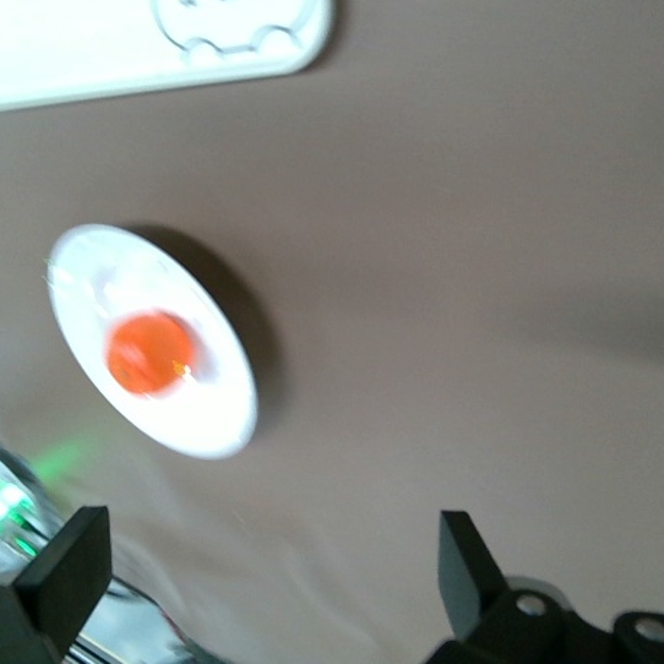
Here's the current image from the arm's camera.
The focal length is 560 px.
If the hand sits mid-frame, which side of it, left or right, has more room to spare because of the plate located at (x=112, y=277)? Right.
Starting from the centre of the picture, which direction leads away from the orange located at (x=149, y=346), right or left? Right.
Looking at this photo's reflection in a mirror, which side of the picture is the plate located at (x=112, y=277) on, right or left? Right.
